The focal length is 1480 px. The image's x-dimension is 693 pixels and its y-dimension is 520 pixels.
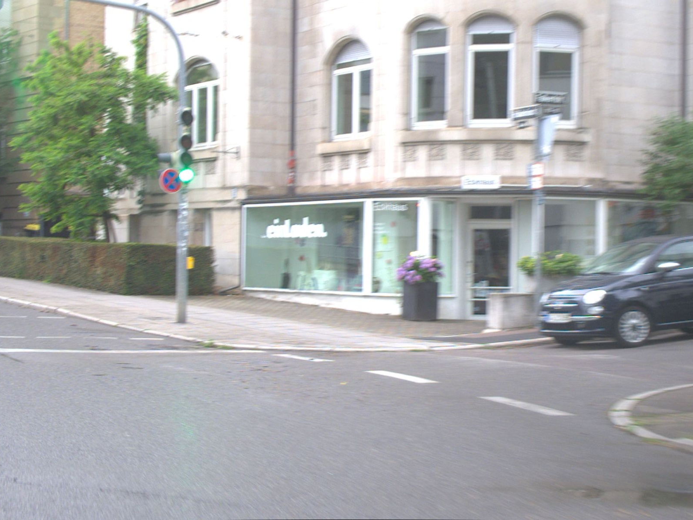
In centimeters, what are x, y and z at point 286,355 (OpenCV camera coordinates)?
(-84, 133, 2097)

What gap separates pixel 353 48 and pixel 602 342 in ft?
43.8

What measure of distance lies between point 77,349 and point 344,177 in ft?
39.2

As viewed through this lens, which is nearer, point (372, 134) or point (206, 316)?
point (206, 316)

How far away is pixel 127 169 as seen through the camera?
35.8m

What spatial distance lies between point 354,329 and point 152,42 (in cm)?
1708

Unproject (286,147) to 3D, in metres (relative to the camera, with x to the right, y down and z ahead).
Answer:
(-1.32, -2.47, 32.96)

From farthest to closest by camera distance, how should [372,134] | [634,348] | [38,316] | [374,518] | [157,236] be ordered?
1. [157,236]
2. [372,134]
3. [38,316]
4. [634,348]
5. [374,518]

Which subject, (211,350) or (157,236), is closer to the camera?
(211,350)

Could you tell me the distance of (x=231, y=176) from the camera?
111 ft

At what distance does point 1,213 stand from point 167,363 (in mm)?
31642

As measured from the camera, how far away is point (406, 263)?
94.1ft

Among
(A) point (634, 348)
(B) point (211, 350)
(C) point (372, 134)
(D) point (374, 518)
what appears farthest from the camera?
(C) point (372, 134)

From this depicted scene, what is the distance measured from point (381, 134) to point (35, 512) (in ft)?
74.3

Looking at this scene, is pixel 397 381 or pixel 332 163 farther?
pixel 332 163

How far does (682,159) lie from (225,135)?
11658 millimetres

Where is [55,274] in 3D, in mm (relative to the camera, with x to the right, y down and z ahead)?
(-7023, 340, 35854)

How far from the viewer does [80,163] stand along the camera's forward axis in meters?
34.8

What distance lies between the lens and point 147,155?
35.5 meters

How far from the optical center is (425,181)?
2859 centimetres

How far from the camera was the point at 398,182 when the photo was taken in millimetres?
30068

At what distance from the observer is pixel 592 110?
28.0 metres

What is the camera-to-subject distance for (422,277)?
2671cm
